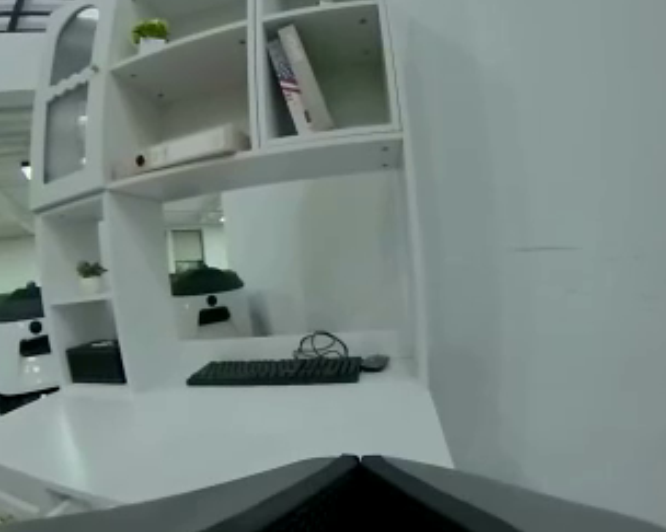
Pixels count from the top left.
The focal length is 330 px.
- How far is the spot at pixel 454,5 from where the picture was taken? No need to be exact.
- 30 inches
- Where in the image can you see the keyboard?
- 274,371
